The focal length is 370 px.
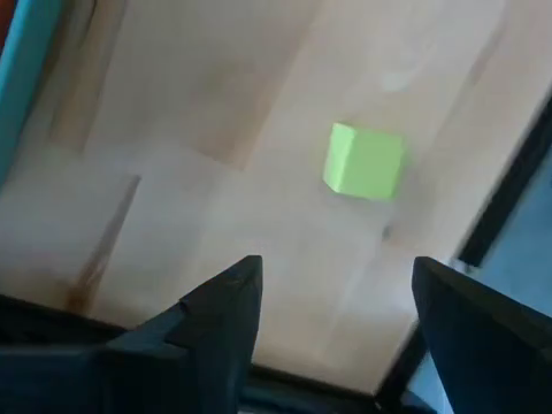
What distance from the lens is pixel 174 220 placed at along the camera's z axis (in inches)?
7.85

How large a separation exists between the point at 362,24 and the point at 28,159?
170mm

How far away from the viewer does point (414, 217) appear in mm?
214

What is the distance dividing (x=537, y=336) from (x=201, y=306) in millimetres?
61

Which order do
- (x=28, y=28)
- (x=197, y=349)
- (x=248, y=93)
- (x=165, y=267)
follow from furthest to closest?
1. (x=165, y=267)
2. (x=248, y=93)
3. (x=28, y=28)
4. (x=197, y=349)

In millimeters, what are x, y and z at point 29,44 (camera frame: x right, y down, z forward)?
(-84, -56, 135)

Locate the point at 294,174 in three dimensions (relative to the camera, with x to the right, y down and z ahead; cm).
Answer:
(1.1, -1.7, 19.8)

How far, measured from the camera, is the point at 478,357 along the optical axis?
7.0cm

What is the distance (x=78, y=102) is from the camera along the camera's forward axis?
0.582 feet

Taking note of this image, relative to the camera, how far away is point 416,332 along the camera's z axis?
237mm

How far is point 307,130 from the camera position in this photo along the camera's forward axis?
0.192 metres

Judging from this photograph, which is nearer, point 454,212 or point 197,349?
point 197,349

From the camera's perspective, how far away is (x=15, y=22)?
119 mm

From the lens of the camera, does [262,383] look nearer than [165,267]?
No

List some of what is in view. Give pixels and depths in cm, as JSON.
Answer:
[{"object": "dark frame rail", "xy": [538, 127], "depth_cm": 20.5}, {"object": "yellow-green cube", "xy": [365, 163], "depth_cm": 16.8}]

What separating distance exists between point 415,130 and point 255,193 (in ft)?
0.307

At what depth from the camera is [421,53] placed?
186 mm

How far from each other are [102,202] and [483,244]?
0.219 m
